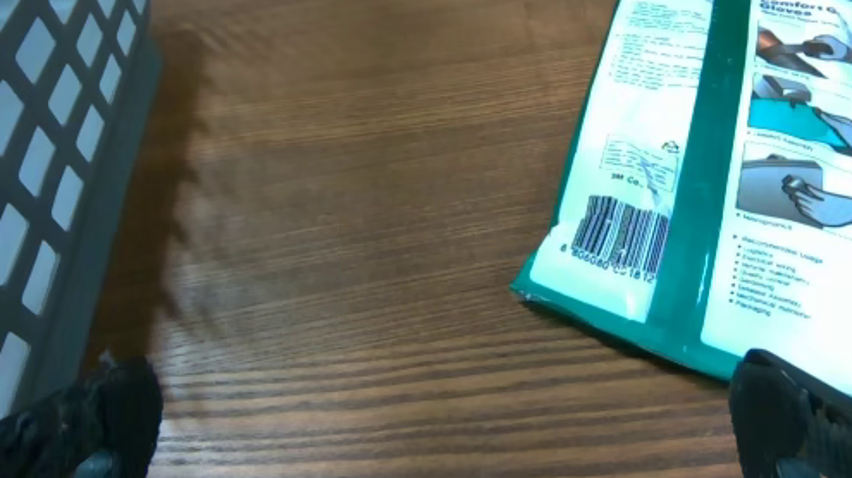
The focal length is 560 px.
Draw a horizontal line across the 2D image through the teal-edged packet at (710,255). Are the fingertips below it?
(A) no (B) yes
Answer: B
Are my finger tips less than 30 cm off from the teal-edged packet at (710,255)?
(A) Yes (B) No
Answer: A
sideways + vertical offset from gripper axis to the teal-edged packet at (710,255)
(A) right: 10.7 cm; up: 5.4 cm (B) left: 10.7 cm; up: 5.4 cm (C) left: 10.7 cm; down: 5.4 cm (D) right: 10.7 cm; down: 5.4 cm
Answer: D
